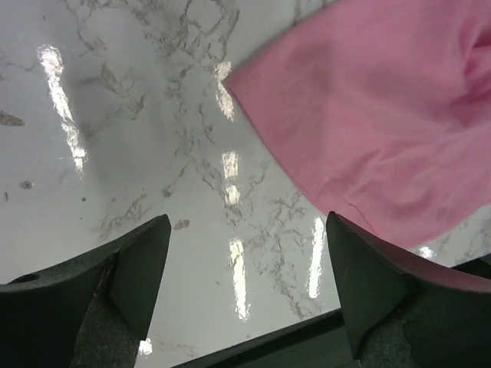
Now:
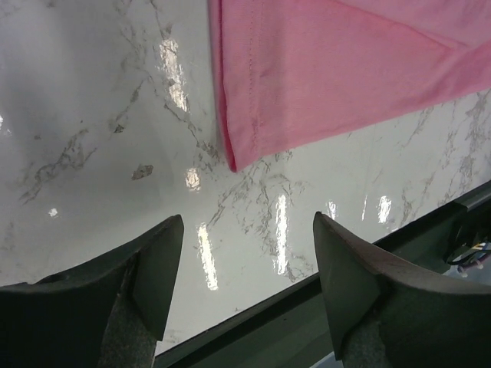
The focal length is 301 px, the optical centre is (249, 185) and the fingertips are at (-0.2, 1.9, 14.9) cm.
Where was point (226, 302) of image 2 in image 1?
[239, 329]
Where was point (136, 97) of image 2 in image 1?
[183, 173]
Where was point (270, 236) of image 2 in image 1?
[282, 278]
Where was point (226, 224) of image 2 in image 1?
[244, 266]
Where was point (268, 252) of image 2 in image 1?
[279, 291]
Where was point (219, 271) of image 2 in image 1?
[234, 303]
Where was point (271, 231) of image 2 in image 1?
[283, 274]
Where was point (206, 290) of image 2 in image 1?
[223, 317]
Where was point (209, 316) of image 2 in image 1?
[224, 338]
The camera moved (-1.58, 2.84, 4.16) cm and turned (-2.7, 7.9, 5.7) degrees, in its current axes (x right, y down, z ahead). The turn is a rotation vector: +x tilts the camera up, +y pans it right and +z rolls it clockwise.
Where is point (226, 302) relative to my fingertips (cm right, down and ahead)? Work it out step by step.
Match in image 1: (239, 329)
Lens distortion: small
Without the rotation = (239, 329) rotated by (2.7, -7.9, -5.7) degrees = (211, 316)
Disparity in x = 211 - 226 = -15 px
Pixels from centre = 211 - 249 = -38 px
Depth = (focal length · move right - pixels from centre · move ahead) / disparity = (301 · (-1.58) - (-38) · 4.16) / (-15) = (-475.58 - (-158.08)) / (-15) = -317.5 / (-15) = 21.2 cm
Right of the camera = (x - centre x) · depth / focal length = (226 - 249) · 21.2 / 301 = -1.6 cm
Down from the camera = (y - centre y) · depth / focal length = (302 - 185) · 21.2 / 301 = 8.2 cm
From the fingertips = (right, down, depth) - fingertips = (-1.6, 8.2, 21.2) - (-0.2, 1.9, 14.9) = (-1.4, 6.3, 6.3) cm
Would the fingertips close on that exact spot? no
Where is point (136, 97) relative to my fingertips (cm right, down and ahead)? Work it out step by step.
Match in image 1: (183, 173)
Lens distortion: small
Without the rotation = (183, 173) rotated by (2.7, -7.9, -5.7) degrees = (136, 167)
Disparity in y = 167 - 97 = 70 px
Pixels from centre = 167 - 185 = -18 px
Depth = (focal length · move down - pixels from centre · move ahead) / disparity = (301 · 2.84 - (-18) · 4.16) / 70 = (854.84 - (-74.88)) / 70 = 929.72 / 70 = 13.3 cm
Right of the camera = (x - centre x) · depth / focal length = (136 - 249) · 13.3 / 301 = -5.0 cm
Down from the camera = (y - centre y) · depth / focal length = (97 - 185) · 13.3 / 301 = -3.9 cm
From the fingertips = (right, down, depth) - fingertips = (-5.0, -3.9, 13.3) - (-0.2, 1.9, 14.9) = (-4.8, -5.8, -1.6) cm
Would the fingertips close on that exact spot? no
